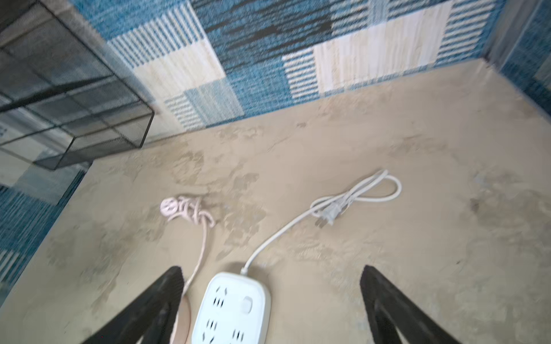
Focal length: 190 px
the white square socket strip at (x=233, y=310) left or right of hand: left
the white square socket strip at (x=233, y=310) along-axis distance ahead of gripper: 9 centimeters
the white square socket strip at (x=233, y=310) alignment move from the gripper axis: 5 centimeters to the left; 19 centimeters down
